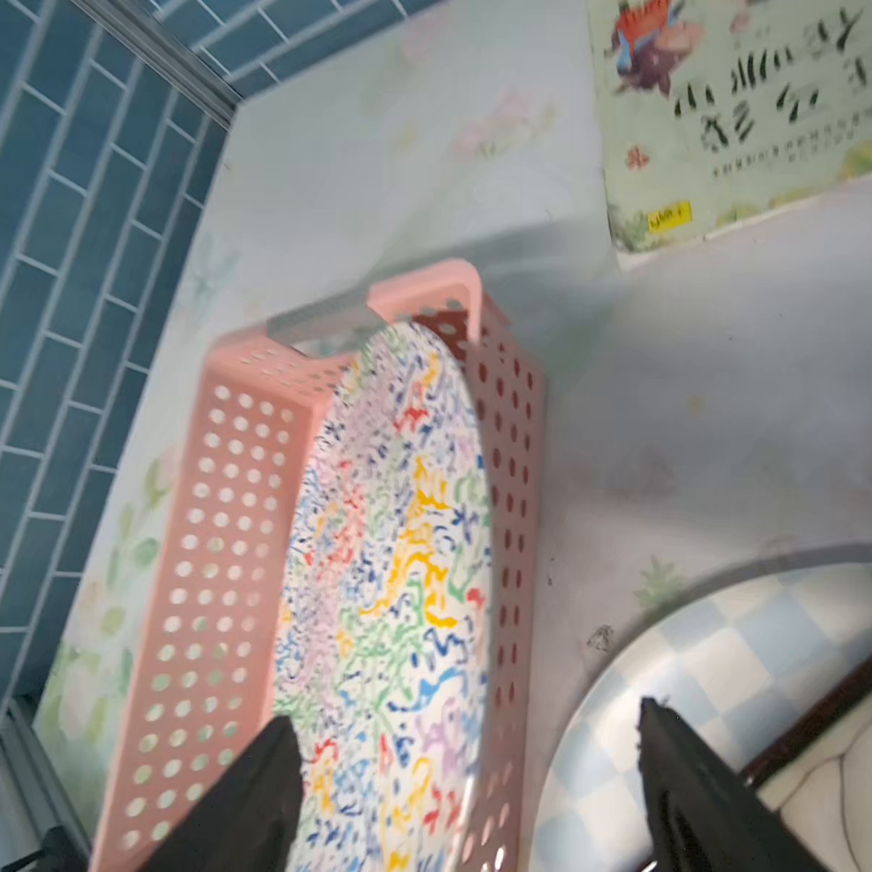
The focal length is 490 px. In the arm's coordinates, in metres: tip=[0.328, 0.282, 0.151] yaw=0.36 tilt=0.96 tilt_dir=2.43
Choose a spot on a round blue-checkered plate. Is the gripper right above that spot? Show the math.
Round blue-checkered plate: pixel (719, 626)
Where the gripper would land: (651, 685)
Offset right in the image ≈ 0.029 m
Offset up in the image ≈ 0.021 m
Image right, in the arm's axes = (cos(yaw), sin(yaw)) = (cos(0.36), sin(0.36)) = (0.936, 0.352)
Image up, in the arm's axes = (-sin(yaw), cos(yaw)) = (-0.352, 0.936)
Move = offset right * image right + offset up * image up = 0.029 * (0.936, 0.352) + 0.021 * (-0.352, 0.936) = (0.020, 0.030) m
Target = tip + move = (0.328, 0.282) + (0.020, 0.030) = (0.348, 0.312) m
Distance to move = sqrt(0.020^2 + 0.030^2) = 0.036 m
Lined up (within 0.02 m)? 0.036 >= 0.02, so no
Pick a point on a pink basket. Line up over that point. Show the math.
Pink basket: pixel (221, 490)
Where the gripper would land: (651, 685)
Offset right in the image ≈ -0.251 m
Offset up in the image ≈ 0.101 m
Image right, in the arm's axes = (cos(yaw), sin(yaw)) = (cos(0.36), sin(0.36)) = (0.936, 0.352)
Image up, in the arm's axes = (-sin(yaw), cos(yaw)) = (-0.352, 0.936)
Move = offset right * image right + offset up * image up = -0.251 * (0.936, 0.352) + 0.101 * (-0.352, 0.936) = (-0.270, 0.006) m
Target = tip + move = (0.328, 0.282) + (-0.270, 0.006) = (0.058, 0.288) m
Distance to move = sqrt((-0.270)^2 + 0.006^2) = 0.270 m
Lined up before moving (within 0.02 m)? 0.270 >= 0.02, so no
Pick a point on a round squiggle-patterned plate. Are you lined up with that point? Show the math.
Round squiggle-patterned plate: pixel (396, 527)
Where the gripper would land: (651, 685)
Offset right in the image ≈ -0.081 m
Offset up in the image ≈ 0.057 m
Image right, in the arm's axes = (cos(yaw), sin(yaw)) = (cos(0.36), sin(0.36)) = (0.936, 0.352)
Image up, in the arm's axes = (-sin(yaw), cos(yaw)) = (-0.352, 0.936)
Move = offset right * image right + offset up * image up = -0.081 * (0.936, 0.352) + 0.057 * (-0.352, 0.936) = (-0.096, 0.025) m
Target = tip + move = (0.328, 0.282) + (-0.096, 0.025) = (0.232, 0.307) m
Distance to move = sqrt((-0.096)^2 + 0.025^2) = 0.099 m
Lined up (within 0.02 m)? 0.099 >= 0.02, so no
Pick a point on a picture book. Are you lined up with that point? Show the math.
Picture book: pixel (812, 112)
Where the gripper would land: (651, 685)
Offset right in the image ≈ 0.098 m
Offset up in the image ≈ 0.224 m
Image right, in the arm's axes = (cos(yaw), sin(yaw)) = (cos(0.36), sin(0.36)) = (0.936, 0.352)
Image up, in the arm's axes = (-sin(yaw), cos(yaw)) = (-0.352, 0.936)
Move = offset right * image right + offset up * image up = 0.098 * (0.936, 0.352) + 0.224 * (-0.352, 0.936) = (0.013, 0.244) m
Target = tip + move = (0.328, 0.282) + (0.013, 0.244) = (0.341, 0.526) m
Distance to move = sqrt(0.013^2 + 0.244^2) = 0.244 m
Lined up (within 0.02 m)? 0.244 >= 0.02, so no
